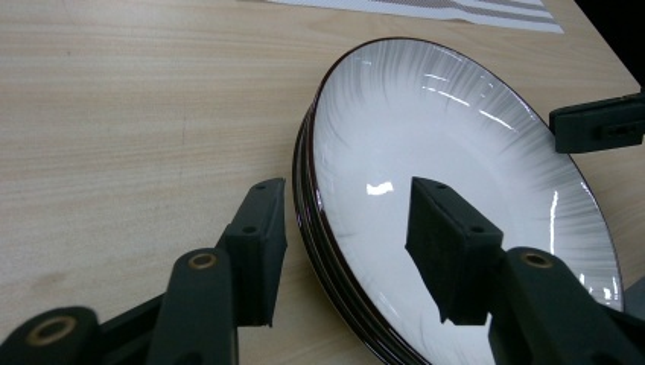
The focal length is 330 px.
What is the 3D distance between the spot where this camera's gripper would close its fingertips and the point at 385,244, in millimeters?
59

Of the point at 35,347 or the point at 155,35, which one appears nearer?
the point at 35,347

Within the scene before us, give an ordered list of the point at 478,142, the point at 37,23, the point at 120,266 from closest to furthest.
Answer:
the point at 120,266
the point at 37,23
the point at 478,142

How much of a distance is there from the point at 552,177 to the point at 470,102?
0.07 metres

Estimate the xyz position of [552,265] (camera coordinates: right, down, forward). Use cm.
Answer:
(4.5, 1.6, 6.5)

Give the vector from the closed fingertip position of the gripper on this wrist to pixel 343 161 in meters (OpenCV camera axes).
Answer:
(0.001, -0.018, 0.054)

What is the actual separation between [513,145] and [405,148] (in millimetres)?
79

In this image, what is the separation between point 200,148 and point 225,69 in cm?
5.5

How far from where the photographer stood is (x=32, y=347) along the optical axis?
0.05 meters

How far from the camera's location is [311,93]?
8.10 inches

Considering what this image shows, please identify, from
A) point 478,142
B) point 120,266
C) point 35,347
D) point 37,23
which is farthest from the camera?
point 478,142

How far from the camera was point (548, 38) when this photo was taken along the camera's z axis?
15.98 inches

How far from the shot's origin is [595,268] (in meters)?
0.18

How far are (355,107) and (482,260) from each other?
0.12 meters

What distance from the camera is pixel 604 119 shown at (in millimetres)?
188

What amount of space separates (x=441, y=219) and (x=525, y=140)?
0.561 feet

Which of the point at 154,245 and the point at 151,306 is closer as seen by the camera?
the point at 151,306

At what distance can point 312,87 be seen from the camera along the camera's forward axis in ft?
0.68

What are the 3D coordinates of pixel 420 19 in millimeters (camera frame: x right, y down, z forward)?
(89, -149, 299)

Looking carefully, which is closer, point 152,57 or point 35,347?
point 35,347

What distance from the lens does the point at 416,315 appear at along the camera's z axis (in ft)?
0.50

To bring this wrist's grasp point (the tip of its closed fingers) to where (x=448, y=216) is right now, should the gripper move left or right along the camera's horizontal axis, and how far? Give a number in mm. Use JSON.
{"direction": "right", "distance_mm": 21}

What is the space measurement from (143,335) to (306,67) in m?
0.18

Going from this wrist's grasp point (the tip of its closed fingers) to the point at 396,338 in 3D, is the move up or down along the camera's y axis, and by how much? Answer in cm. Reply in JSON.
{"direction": "down", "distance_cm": 4.1}

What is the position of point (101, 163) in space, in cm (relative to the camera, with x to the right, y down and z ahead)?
(-9.4, -0.8, 13.9)

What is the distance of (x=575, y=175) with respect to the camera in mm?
202

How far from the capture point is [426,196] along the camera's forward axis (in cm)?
9.0
